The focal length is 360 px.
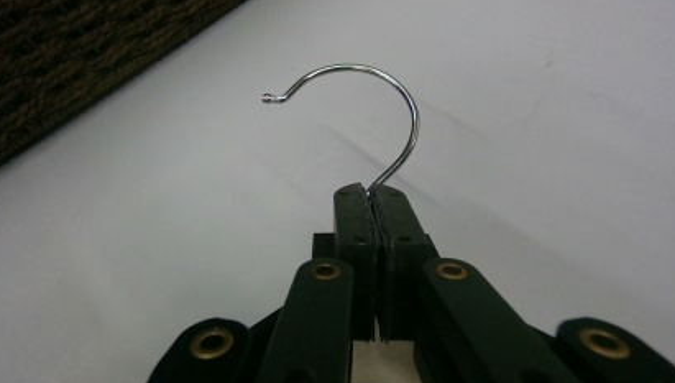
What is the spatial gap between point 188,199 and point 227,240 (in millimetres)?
31

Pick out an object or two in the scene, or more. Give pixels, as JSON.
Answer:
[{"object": "wire hook", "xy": [416, 115]}]

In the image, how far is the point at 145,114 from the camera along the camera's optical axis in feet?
0.645

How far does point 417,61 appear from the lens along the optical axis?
18.7 cm

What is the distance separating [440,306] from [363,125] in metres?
0.120

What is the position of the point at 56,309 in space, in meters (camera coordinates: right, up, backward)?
(-0.117, -0.049, -0.147)

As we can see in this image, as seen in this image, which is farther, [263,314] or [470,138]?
[470,138]

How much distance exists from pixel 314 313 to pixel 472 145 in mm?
123

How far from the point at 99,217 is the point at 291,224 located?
0.310ft

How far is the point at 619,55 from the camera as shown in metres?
0.170

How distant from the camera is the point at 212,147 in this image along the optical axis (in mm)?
178

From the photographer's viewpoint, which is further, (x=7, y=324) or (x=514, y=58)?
(x=514, y=58)

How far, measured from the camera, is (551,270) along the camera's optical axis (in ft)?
0.418

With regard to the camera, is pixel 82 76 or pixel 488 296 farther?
pixel 82 76

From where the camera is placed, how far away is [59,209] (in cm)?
17.3

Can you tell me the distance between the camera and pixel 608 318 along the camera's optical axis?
117 mm

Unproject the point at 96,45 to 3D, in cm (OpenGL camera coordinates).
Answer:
(-12.7, 7.7, -18.5)

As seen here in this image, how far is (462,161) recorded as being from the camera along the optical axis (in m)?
0.155
